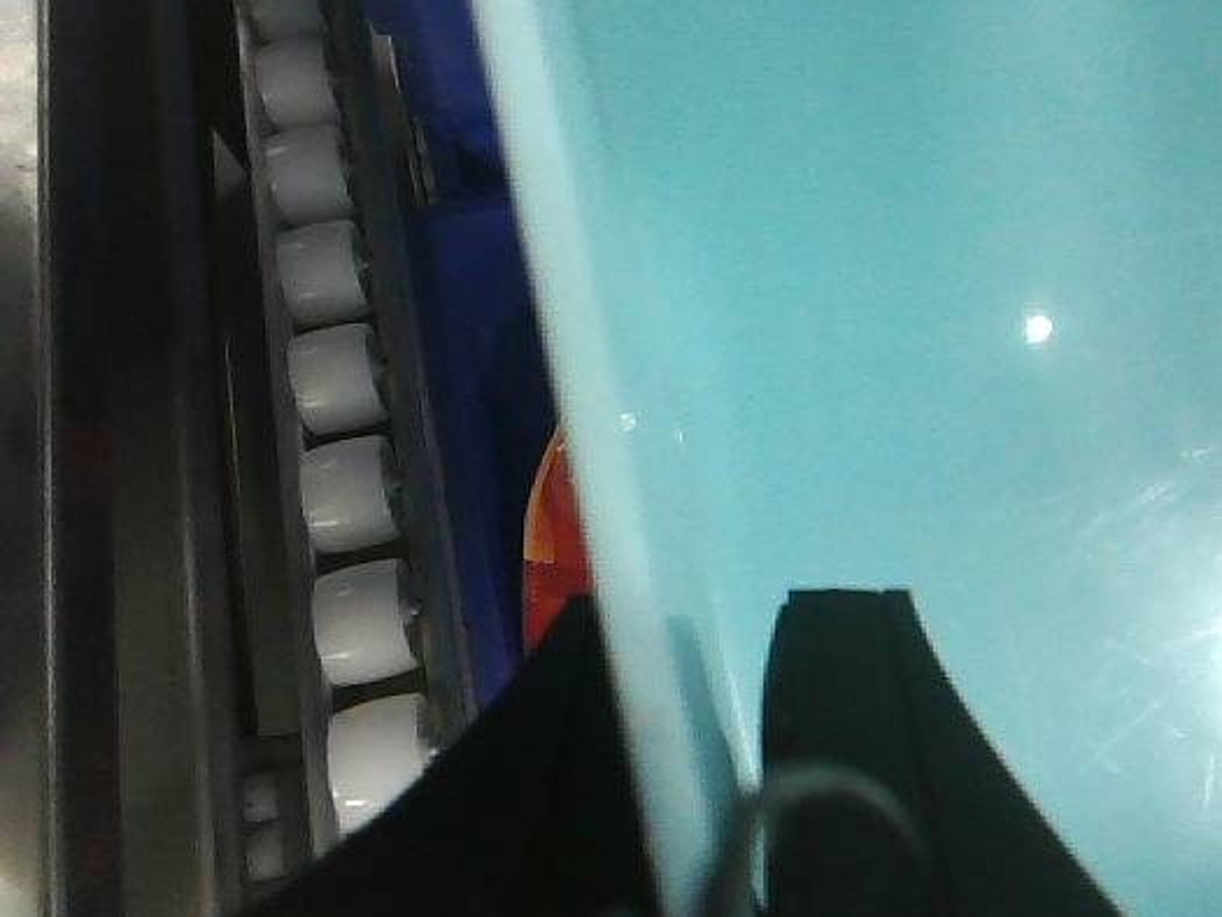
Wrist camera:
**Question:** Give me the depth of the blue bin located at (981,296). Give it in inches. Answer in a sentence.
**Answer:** The range from the camera to the blue bin located at (981,296) is 7.5in.

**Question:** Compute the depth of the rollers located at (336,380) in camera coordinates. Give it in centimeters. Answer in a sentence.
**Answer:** From the viewpoint of this photo, the rollers located at (336,380) is 33.6cm away.

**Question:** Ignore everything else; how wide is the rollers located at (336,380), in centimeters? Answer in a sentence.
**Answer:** Width-wise, the rollers located at (336,380) comes in at 2.5cm.

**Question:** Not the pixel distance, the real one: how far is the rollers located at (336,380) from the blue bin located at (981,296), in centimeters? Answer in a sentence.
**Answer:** The blue bin located at (981,296) lies at a distance from the rollers located at (336,380) of about 21.3cm.

